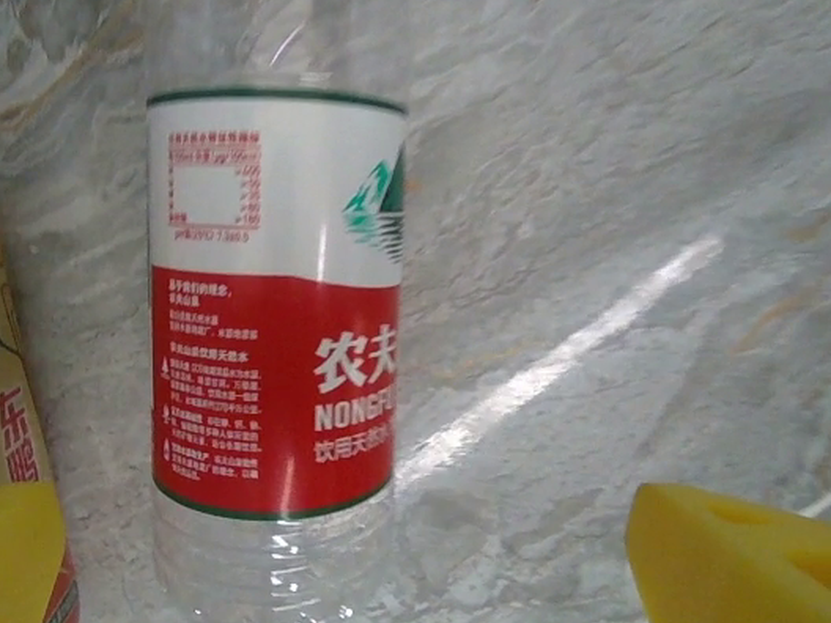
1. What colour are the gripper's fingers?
Bright yellow.
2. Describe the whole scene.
A clear bottle with a red and white label printed with Chinese text is on a grey, marble-patterned surface with a bright streak of reflected light. Part of another package with red Chinese characters shows at the left edge. Yellow gripper fingers are visible in the two lower corners.
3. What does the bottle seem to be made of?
The bottle seems to be made of clear plastic.
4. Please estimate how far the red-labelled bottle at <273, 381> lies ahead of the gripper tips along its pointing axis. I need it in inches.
Looks like 1.5 inches.
